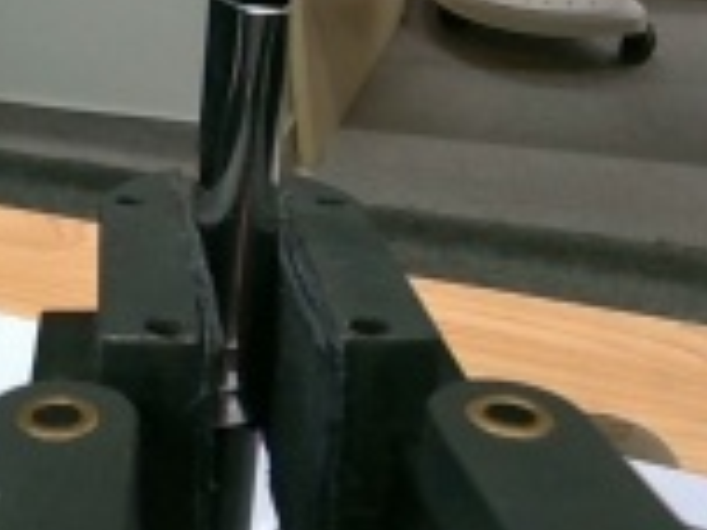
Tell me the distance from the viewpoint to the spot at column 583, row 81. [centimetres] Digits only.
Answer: 182
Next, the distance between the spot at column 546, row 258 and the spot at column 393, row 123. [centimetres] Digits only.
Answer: 41
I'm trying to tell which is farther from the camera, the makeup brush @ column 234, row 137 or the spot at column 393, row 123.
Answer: spot at column 393, row 123
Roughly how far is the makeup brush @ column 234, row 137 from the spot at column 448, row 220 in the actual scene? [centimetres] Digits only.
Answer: 145
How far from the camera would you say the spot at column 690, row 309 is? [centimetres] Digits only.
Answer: 137
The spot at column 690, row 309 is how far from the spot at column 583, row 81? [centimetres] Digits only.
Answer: 58
